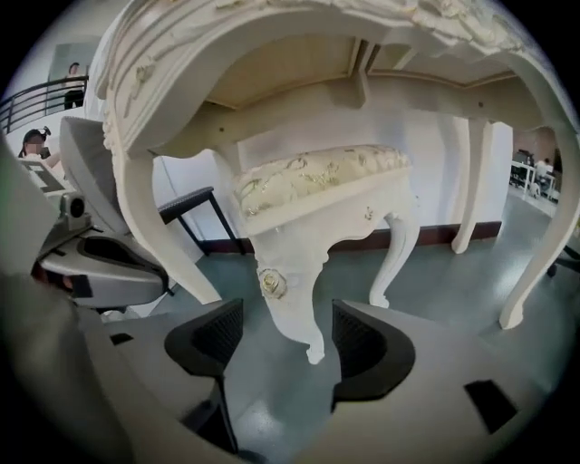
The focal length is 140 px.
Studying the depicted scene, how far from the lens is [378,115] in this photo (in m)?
0.280

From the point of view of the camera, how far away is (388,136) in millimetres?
287

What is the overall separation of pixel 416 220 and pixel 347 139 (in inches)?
11.22

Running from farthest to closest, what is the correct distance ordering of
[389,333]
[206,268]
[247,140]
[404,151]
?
[206,268]
[247,140]
[404,151]
[389,333]

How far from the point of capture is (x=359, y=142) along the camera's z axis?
0.320 meters

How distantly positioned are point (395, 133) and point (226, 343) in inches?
20.39

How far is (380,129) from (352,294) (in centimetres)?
52.1

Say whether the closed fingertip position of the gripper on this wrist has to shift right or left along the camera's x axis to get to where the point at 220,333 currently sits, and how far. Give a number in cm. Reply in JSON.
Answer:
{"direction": "left", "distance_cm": 2.9}

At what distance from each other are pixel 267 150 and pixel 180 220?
63.9 centimetres

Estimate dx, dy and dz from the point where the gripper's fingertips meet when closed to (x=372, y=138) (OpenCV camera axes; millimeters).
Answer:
(239, -312, 198)

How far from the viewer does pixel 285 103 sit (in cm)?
33.8

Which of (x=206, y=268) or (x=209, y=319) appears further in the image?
(x=206, y=268)

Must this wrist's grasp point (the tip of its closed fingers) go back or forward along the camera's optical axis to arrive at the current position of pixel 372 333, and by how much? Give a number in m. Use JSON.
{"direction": "back", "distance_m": 0.057}

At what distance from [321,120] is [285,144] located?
0.429ft

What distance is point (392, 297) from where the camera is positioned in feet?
1.154

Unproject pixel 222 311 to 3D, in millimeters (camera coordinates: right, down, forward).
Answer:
(-38, 46, 67)

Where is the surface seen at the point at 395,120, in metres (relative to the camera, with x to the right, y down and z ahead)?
(0.299, -0.311, 0.265)

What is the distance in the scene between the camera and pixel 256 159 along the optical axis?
1.466 feet

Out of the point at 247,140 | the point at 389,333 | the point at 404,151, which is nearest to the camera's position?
the point at 389,333

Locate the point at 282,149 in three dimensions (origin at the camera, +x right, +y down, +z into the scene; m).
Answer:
(-0.023, -0.259, 0.395)

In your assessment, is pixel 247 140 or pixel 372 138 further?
pixel 247 140

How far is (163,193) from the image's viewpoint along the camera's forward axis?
596 millimetres

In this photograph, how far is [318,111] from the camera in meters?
0.326

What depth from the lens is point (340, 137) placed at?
0.332 meters

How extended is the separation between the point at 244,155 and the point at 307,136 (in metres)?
0.244

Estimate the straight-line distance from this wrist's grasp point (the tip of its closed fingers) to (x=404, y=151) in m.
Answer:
0.455
